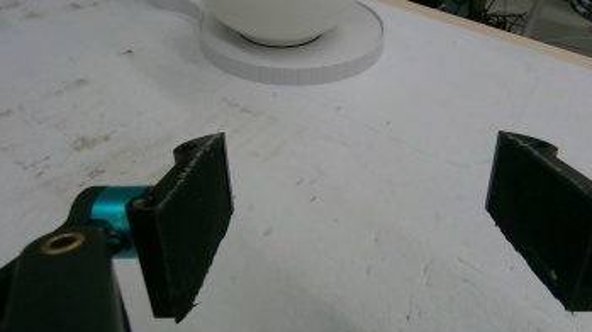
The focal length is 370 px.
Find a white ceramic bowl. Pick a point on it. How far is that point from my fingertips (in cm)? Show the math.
Where the fingertips would meet: at (359, 204), depth ≈ 11.2 cm
White ceramic bowl: at (282, 12), depth ≈ 25.5 cm
Forward = object depth − fingertip depth = 25.5 − 11.2 = 14.3 cm
Right of the fingertips ≈ -4.2 cm
Down from the fingertips ≈ -12.3 cm
Distance = √(forward² + right² + down²) = √(14.3² + (-4.2)² + (-12.3)²) = 19.3 cm
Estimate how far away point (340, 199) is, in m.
0.208
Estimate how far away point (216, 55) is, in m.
0.288
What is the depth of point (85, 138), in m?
0.229
